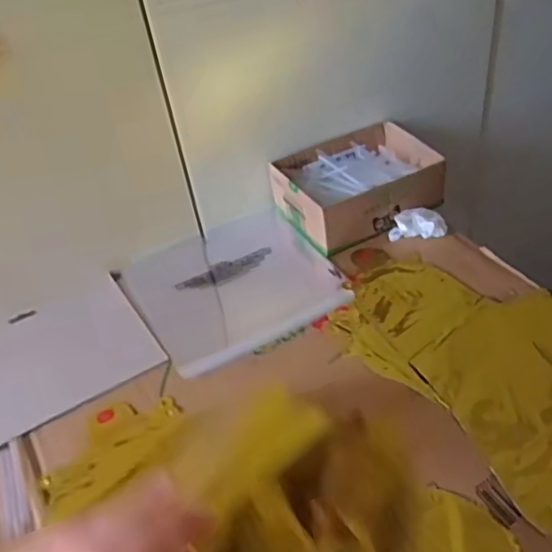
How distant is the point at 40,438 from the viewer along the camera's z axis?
1.978 ft

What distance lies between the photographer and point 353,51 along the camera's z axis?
2.525 ft

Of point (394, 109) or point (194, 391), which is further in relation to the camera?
point (394, 109)

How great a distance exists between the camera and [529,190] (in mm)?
1377

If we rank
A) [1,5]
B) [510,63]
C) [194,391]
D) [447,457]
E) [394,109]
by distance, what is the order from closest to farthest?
[447,457] < [194,391] < [1,5] < [394,109] < [510,63]

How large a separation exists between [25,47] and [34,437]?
0.385 metres

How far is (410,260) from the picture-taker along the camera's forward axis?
2.337 feet

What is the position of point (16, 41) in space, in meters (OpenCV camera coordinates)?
(-0.256, -0.238, 0.680)

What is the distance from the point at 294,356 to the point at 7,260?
0.311m

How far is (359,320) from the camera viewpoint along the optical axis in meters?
0.650

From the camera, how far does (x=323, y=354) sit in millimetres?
623

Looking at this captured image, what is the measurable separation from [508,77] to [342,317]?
902 mm

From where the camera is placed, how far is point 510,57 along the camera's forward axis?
1273 mm

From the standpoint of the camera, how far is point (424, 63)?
2.662 ft

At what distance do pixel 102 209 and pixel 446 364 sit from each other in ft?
1.312

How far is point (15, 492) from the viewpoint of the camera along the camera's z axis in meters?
0.562

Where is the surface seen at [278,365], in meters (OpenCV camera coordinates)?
(0.006, 0.086, 0.616)

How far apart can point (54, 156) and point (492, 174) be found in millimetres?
1017

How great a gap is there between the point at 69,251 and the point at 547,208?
43.27 inches

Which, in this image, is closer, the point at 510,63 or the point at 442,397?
the point at 442,397

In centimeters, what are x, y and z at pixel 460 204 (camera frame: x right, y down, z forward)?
(44.7, -17.2, 144.0)

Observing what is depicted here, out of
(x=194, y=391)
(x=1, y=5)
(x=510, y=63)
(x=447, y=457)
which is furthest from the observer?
(x=510, y=63)
